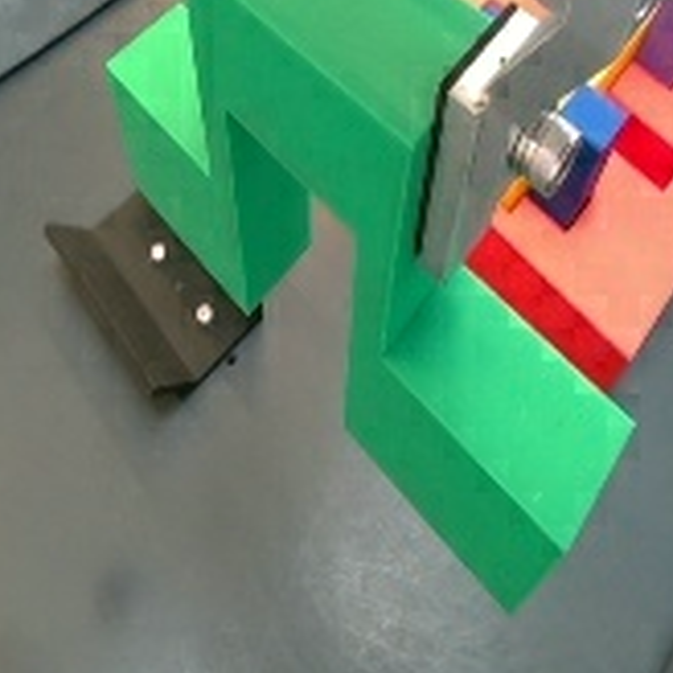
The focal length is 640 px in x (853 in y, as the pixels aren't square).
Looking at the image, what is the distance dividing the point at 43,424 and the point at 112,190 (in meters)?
0.14

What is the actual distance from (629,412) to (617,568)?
0.256 feet

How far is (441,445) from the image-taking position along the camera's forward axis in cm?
15.6

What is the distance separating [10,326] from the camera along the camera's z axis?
41.9 cm

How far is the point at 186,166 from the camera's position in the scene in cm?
18.5

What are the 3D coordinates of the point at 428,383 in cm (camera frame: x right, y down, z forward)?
(2.2, 0.8, 15.4)

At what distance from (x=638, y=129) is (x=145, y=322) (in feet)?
1.16

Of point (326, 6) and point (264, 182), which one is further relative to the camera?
point (264, 182)

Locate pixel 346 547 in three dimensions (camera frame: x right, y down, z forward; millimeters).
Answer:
(5, 92, 383)

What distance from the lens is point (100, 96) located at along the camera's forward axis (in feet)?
1.63

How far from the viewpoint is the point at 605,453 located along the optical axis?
14.9cm

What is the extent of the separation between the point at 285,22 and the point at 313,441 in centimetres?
30.0

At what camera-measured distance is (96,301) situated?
38.8 cm

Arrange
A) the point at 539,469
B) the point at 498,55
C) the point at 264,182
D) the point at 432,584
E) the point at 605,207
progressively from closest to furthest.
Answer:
the point at 498,55, the point at 539,469, the point at 264,182, the point at 432,584, the point at 605,207

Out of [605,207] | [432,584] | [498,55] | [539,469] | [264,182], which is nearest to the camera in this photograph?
[498,55]

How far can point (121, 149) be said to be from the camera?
0.48 metres

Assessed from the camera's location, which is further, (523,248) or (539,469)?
(523,248)

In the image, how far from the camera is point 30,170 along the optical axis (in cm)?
46.6

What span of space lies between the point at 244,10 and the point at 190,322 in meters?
0.31

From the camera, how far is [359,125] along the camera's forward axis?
115 mm

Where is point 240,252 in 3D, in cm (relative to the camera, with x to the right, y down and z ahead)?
(-2.9, -1.9, 19.0)

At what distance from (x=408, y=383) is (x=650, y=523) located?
1.012 feet
